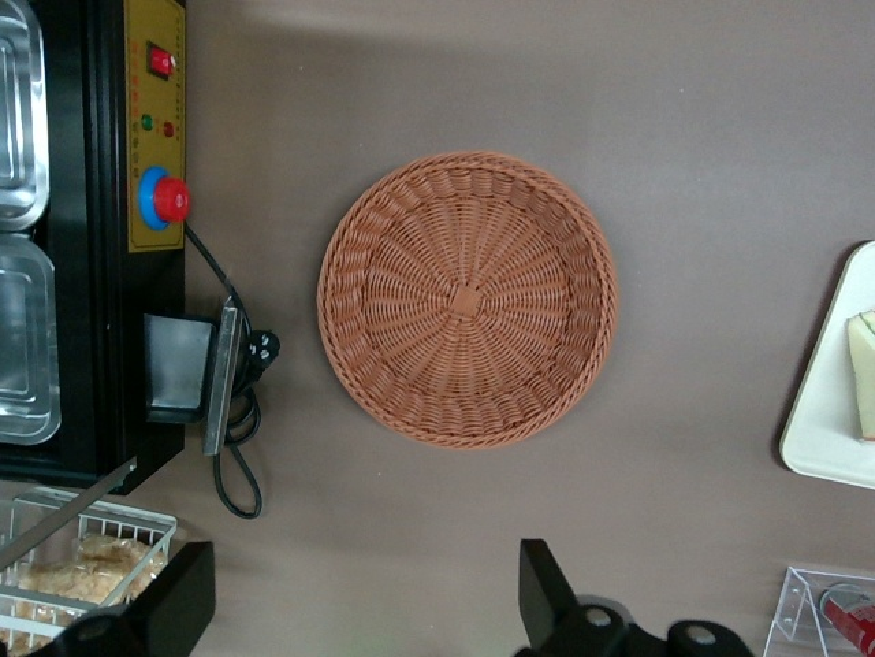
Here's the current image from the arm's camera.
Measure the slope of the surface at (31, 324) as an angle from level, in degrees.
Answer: 10°
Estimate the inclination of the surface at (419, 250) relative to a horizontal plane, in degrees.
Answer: 1°
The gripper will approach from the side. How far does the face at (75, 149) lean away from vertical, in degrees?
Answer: 85°
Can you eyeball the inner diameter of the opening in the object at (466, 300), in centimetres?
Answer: 27.3 cm
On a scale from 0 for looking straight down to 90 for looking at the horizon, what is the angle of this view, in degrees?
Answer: 11°
